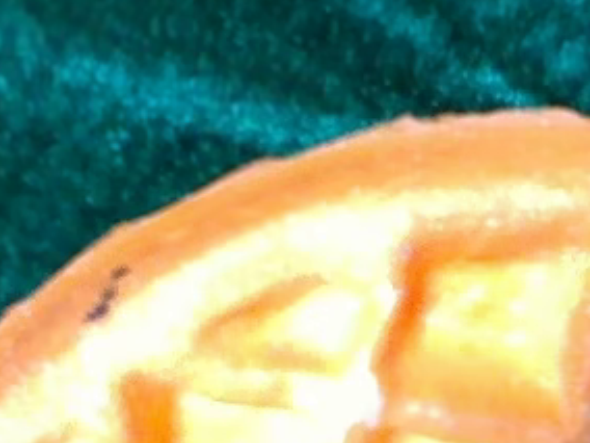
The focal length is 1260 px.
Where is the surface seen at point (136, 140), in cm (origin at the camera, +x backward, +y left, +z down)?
(-15.1, 1.9, -1.0)

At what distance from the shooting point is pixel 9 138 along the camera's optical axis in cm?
15.1

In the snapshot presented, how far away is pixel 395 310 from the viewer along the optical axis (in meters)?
0.12

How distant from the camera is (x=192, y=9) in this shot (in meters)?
0.15

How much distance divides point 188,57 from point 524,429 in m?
0.06

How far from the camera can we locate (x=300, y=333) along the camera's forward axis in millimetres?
119

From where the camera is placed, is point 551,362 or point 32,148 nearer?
point 551,362

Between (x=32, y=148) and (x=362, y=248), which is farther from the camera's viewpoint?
(x=32, y=148)

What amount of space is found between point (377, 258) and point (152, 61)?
0.04 meters

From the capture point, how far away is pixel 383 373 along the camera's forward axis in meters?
0.12

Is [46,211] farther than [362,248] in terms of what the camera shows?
Yes

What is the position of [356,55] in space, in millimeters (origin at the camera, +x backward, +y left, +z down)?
(-148, -7, -20)

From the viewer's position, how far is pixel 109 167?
0.496 ft

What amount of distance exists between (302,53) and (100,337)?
0.04 meters

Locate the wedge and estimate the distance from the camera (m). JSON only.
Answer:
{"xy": [347, 381], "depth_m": 0.119}

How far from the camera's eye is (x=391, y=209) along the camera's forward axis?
12.1 cm

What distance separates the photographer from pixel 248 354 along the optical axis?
0.393 feet
